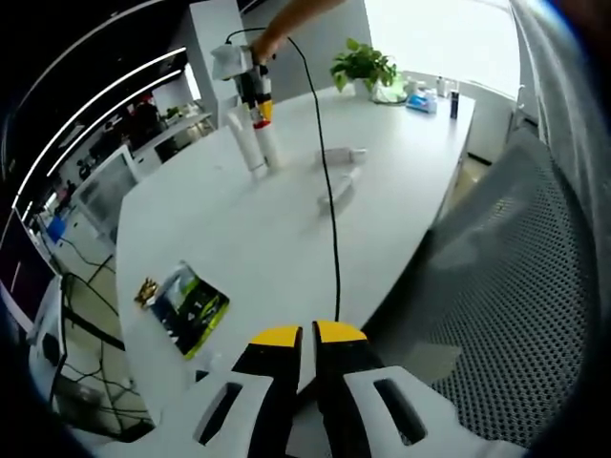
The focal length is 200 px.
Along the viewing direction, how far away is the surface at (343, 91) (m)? 1.173
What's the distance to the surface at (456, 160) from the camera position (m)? 0.400
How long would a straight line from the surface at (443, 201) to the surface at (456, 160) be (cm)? 19.3
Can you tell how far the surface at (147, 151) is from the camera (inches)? 63.3
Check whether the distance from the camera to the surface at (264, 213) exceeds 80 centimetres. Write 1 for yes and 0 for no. 0
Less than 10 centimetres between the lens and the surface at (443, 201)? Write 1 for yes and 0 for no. 0
